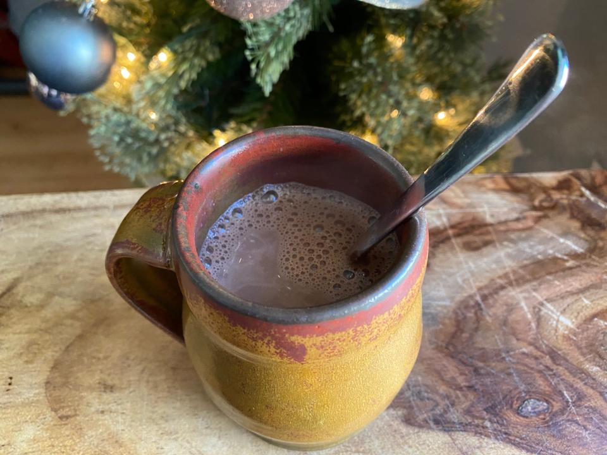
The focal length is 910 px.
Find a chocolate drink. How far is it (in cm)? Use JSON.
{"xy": [294, 247], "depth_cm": 35.7}
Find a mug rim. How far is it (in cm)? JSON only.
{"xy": [294, 313], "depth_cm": 28.9}
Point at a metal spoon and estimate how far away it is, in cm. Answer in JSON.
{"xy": [483, 132], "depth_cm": 29.0}
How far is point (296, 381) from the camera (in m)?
0.308
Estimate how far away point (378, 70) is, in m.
0.474
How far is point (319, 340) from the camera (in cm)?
29.3
